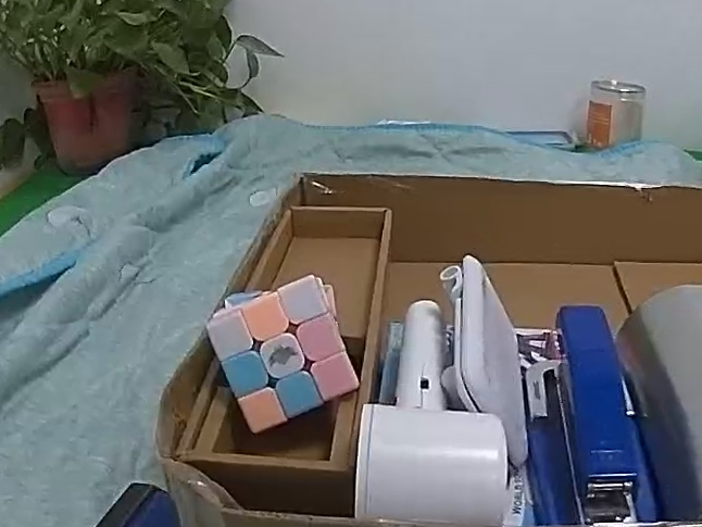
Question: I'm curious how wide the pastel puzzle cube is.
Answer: 6.2 centimetres.

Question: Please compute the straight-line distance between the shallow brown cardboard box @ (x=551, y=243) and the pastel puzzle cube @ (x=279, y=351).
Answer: 33.4 centimetres.

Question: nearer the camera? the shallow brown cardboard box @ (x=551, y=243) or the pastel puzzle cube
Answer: The pastel puzzle cube.

